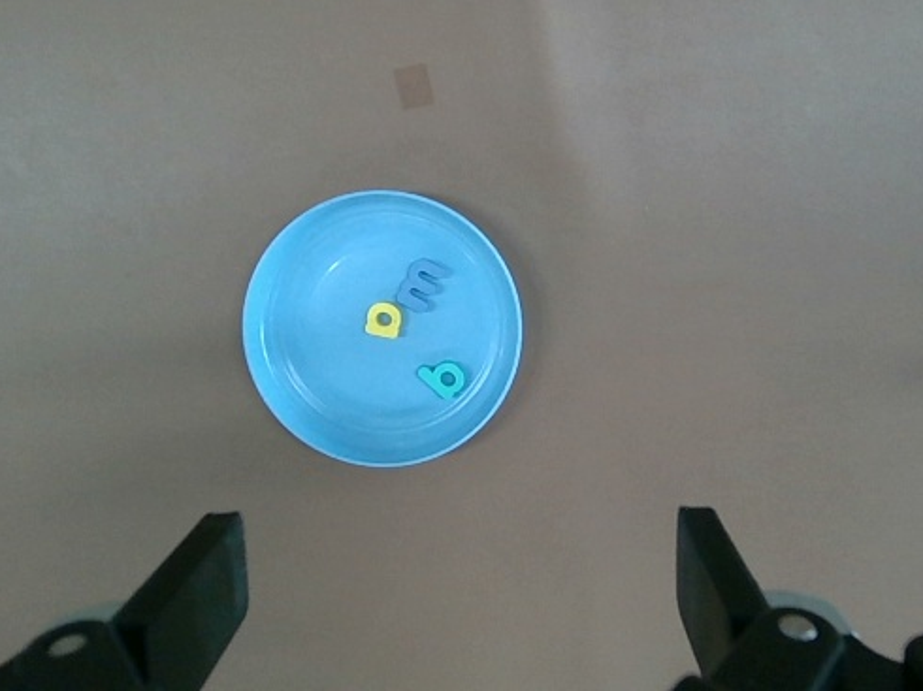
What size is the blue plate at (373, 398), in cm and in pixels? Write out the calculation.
Real span ~ 19.6 cm
Opposite edges: (243, 328), (520, 328)
Apparent span = 520 - 243 = 277 px
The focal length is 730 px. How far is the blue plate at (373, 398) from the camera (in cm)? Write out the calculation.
Distance = focal length * real span / apparent span = 730 * 19.6 / 277 = 51.7 cm
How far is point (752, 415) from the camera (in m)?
0.54
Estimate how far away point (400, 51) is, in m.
0.52
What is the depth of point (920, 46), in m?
0.52
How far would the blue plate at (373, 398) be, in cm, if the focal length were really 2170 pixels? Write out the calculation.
Distance = focal length * real span / apparent span = 2170 * 19.6 / 277 = 153.5 cm
